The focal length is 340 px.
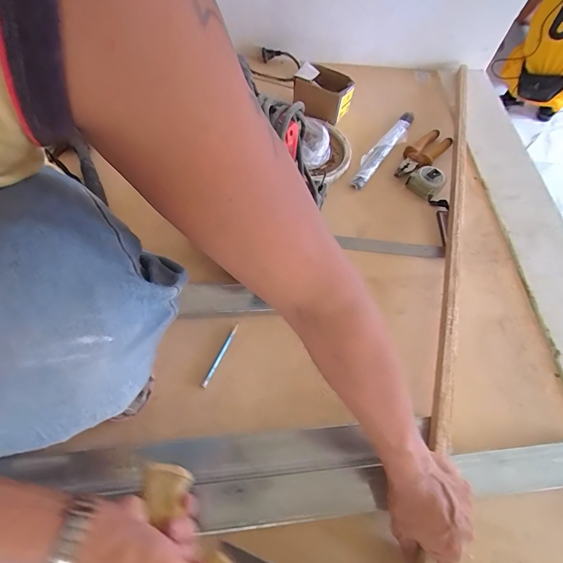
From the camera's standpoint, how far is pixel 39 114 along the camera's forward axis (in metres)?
0.123

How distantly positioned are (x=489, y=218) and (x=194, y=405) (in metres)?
0.652

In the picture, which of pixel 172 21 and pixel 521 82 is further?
pixel 521 82

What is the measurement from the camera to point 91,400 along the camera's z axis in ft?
0.535

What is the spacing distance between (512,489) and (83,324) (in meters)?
0.545

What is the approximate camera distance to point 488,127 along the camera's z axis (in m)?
0.940

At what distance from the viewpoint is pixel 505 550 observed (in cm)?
42.7

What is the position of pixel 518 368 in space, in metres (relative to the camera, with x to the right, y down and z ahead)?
(0.380, 0.140, 0.545)

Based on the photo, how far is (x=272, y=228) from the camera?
0.211m

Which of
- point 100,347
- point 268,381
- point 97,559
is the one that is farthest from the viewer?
point 268,381

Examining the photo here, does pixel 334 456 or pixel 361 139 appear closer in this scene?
pixel 334 456

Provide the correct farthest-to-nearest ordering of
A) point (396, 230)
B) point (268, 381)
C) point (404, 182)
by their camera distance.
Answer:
point (404, 182) > point (396, 230) > point (268, 381)

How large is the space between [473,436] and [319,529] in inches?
10.44

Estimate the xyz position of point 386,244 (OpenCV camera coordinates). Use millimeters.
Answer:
(203, -71, 653)

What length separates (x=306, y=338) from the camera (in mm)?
289

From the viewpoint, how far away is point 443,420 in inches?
17.52

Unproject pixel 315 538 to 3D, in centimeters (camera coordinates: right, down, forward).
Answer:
(4.2, 31.8, 42.0)

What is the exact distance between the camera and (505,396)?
527mm

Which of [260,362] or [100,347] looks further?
[260,362]

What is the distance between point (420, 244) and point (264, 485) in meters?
0.489

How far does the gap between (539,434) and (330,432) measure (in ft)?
1.033

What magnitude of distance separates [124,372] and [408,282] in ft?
1.782

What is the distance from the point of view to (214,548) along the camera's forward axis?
34.0 cm
